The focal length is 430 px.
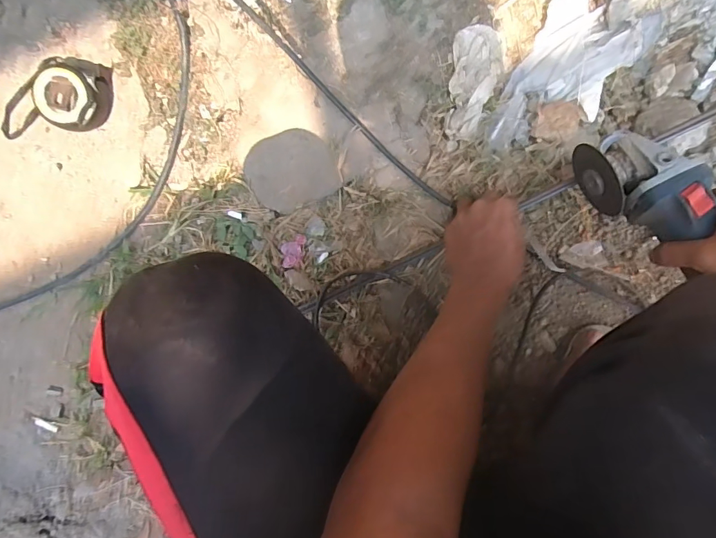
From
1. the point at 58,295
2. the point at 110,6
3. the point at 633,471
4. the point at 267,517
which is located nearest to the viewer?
the point at 633,471

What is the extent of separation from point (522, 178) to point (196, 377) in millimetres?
476

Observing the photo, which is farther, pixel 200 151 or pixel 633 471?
pixel 200 151

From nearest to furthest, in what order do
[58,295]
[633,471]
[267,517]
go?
[633,471] → [267,517] → [58,295]

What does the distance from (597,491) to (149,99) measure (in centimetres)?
58.2

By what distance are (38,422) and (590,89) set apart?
0.833m

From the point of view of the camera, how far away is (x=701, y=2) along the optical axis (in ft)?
1.734

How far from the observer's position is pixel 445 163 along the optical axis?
0.557 m

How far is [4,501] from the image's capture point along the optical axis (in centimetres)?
56.4

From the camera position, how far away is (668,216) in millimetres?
413

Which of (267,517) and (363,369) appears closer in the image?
(267,517)

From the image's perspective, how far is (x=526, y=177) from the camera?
0.559 metres

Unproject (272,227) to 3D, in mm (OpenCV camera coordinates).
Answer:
(-113, -55, 574)

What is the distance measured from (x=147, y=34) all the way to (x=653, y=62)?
0.623 m

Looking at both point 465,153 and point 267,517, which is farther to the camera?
point 465,153

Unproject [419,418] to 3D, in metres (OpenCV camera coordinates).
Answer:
(0.043, 0.104, 0.298)

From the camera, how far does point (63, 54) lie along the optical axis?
50.7 cm

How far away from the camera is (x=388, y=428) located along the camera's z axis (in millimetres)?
293

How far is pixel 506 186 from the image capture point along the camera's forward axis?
0.557 m

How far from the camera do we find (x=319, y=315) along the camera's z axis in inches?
22.51

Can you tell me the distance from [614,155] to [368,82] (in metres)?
0.283

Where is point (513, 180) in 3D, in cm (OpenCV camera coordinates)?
(20.0, -11.3, 55.9)

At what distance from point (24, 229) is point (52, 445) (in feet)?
0.954
